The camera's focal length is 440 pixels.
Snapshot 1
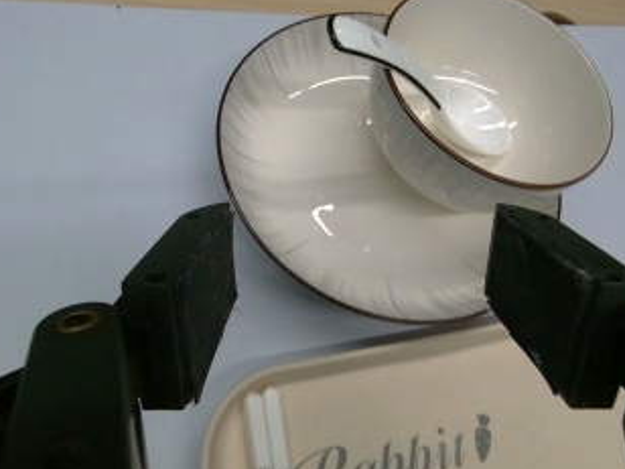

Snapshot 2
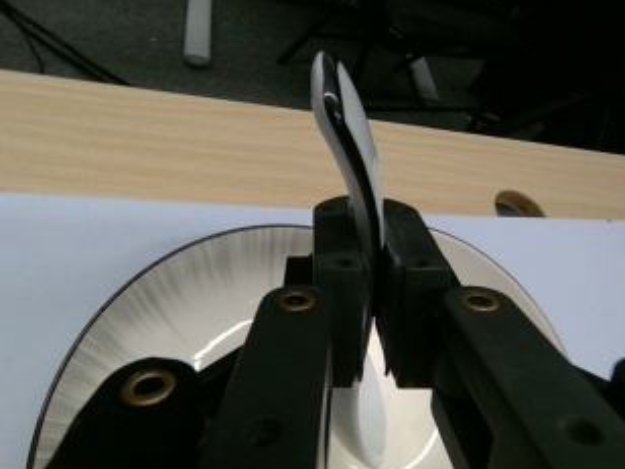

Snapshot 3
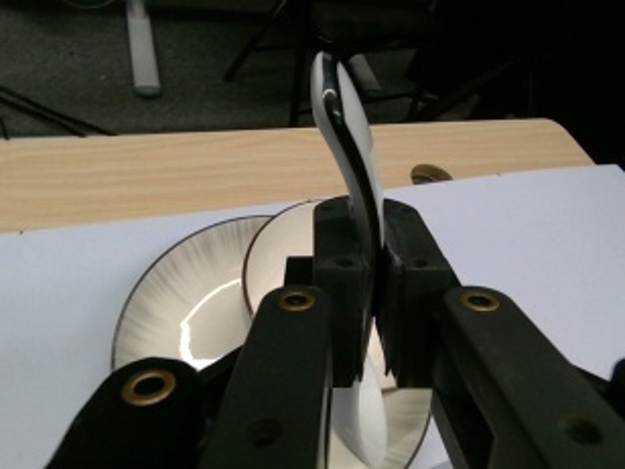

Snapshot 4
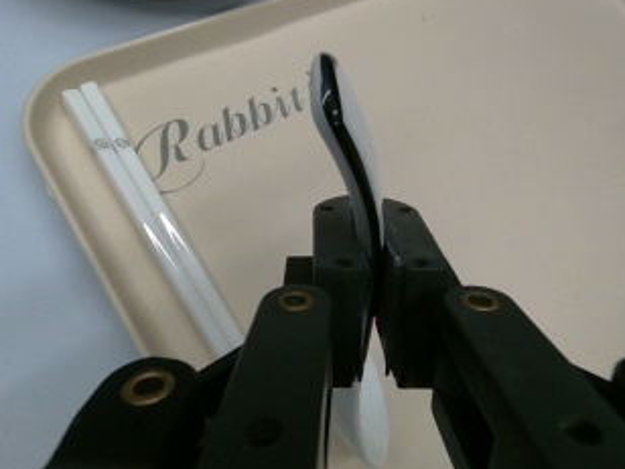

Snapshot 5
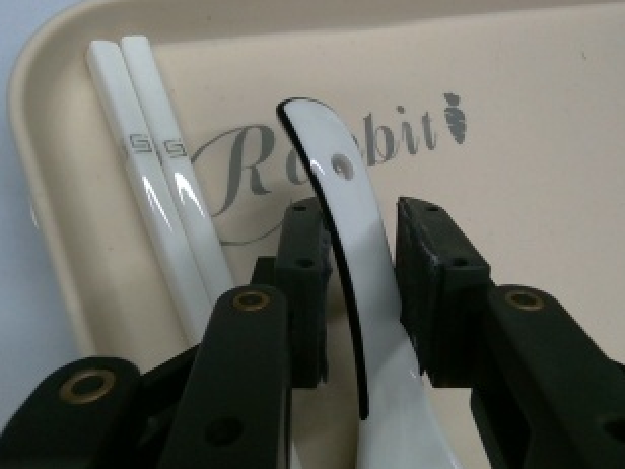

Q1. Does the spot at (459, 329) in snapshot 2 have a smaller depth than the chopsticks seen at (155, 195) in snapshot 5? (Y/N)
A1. Y.

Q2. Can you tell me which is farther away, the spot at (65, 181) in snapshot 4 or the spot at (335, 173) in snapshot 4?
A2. spot at (335, 173) in snapshot 4

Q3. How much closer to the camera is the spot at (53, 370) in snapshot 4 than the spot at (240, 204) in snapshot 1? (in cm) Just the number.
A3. 4.3

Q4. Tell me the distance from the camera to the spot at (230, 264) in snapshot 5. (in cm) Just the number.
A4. 10.8

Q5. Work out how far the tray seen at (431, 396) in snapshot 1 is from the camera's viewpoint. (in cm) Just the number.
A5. 20.2

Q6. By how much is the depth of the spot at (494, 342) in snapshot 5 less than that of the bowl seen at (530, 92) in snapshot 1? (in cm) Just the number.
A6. 16.2

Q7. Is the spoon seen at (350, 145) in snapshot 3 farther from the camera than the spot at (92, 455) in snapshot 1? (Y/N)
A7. Y.

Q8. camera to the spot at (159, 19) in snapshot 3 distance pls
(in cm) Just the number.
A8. 155.2

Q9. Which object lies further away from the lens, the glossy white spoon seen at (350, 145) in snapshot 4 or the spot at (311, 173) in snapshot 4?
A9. spot at (311, 173) in snapshot 4

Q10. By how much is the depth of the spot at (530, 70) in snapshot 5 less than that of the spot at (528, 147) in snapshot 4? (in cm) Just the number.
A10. 5.8

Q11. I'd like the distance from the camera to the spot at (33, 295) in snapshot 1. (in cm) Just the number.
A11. 19.0

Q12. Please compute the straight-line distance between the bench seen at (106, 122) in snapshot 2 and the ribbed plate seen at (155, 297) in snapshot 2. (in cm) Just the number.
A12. 14.7

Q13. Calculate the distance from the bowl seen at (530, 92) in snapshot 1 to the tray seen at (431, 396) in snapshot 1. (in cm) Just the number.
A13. 16.6

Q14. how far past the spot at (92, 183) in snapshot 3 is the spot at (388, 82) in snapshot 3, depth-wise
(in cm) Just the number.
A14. 123.4

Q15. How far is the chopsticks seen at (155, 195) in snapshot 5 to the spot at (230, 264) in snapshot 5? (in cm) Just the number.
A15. 2.4

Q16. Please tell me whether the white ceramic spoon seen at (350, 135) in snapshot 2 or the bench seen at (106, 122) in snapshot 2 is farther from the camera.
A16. bench

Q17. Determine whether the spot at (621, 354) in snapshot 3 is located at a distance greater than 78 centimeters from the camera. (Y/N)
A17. N.

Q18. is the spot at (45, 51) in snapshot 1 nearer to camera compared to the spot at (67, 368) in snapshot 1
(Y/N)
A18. N.

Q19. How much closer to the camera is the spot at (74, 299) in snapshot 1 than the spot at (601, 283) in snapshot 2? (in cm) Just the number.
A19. 10.2

